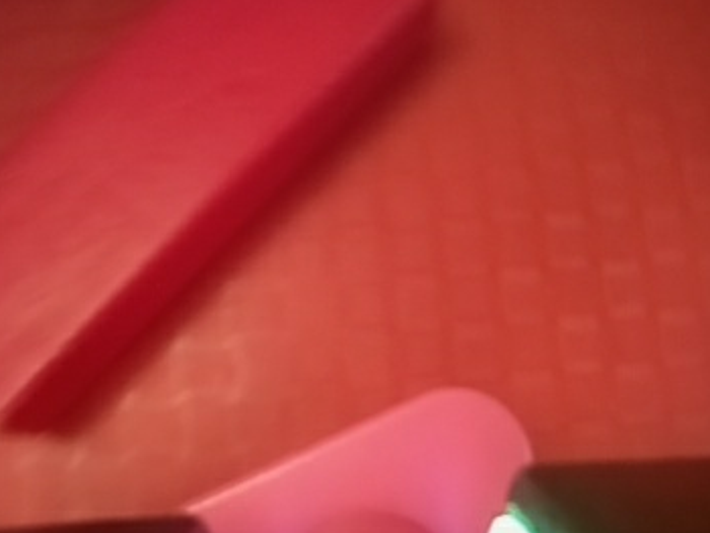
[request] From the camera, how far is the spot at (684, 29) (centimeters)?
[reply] 12.2
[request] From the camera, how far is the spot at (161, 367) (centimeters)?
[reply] 10.6
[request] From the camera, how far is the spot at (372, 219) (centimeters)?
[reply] 11.3
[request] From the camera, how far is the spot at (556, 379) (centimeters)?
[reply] 10.6
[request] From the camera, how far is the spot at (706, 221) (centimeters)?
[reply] 11.3
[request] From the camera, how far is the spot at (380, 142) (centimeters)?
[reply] 11.6
